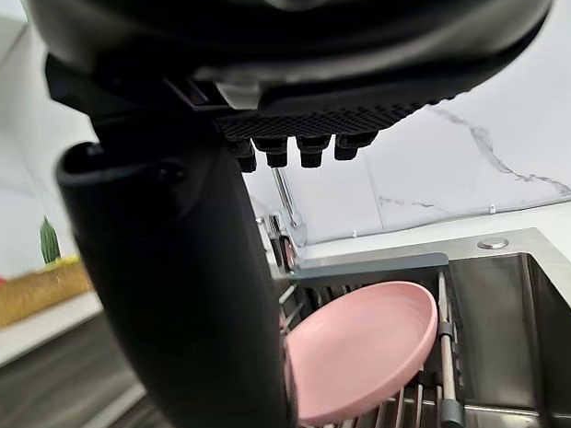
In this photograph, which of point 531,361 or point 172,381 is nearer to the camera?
point 172,381

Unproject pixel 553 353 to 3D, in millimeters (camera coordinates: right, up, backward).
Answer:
(236, -123, -232)

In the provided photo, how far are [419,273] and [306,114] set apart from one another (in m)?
0.321

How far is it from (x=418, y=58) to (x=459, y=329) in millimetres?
357

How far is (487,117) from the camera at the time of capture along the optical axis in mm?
387

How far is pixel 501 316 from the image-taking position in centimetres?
29.0

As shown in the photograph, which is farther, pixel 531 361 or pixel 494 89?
pixel 494 89

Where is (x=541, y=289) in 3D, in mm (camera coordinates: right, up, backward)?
(234, -69, -244)

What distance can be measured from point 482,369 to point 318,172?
1.224ft

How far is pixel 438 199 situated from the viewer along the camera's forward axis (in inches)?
17.34

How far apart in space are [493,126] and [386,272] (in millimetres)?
262

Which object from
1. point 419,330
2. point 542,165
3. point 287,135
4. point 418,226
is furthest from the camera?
point 418,226

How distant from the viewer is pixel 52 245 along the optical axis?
3.042ft

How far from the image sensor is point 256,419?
0.224ft

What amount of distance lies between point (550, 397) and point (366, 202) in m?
0.334

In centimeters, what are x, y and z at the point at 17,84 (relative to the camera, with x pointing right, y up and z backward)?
(-84.5, 41.0, -87.6)

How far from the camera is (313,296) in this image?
0.406m

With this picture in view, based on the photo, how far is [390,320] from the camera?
0.294 metres

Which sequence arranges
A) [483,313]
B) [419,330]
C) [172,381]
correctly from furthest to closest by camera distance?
1. [483,313]
2. [419,330]
3. [172,381]

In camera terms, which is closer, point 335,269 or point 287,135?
point 287,135

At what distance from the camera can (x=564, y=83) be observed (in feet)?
1.116

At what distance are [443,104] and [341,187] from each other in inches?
7.95

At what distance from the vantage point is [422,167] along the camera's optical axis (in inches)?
17.36
